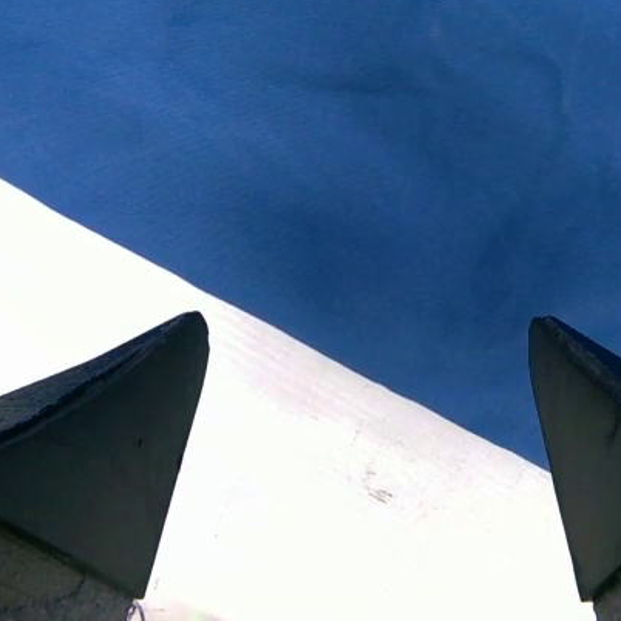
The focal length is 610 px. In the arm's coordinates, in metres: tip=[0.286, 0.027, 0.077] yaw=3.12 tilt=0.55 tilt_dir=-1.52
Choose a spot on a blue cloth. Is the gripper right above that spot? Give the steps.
Blue cloth: at (414, 118)
Where the gripper would land: (384, 248)
Error right in the image ≈ 0.009 m
Error up in the image ≈ 0.043 m
Image right, in the arm's axes = (cos(yaw), sin(yaw)) = (cos(3.12), sin(3.12)) = (-1.000, 0.022)
Image up, in the arm's axes = (-sin(yaw), cos(yaw)) = (-0.022, -1.000)
Move = error right · image right + error up · image up = 0.009 · (-1.000, 0.022) + 0.043 · (-0.022, -1.000) = (-0.010, -0.043) m
Target = tip + move = (0.286, 0.027) + (-0.010, -0.043) = (0.276, -0.016) m
Distance to move = √((-0.010)² + (-0.043)²) = 0.044 m
Lined up (within 0.02 m)? 0.044 ≥ 0.02, so no
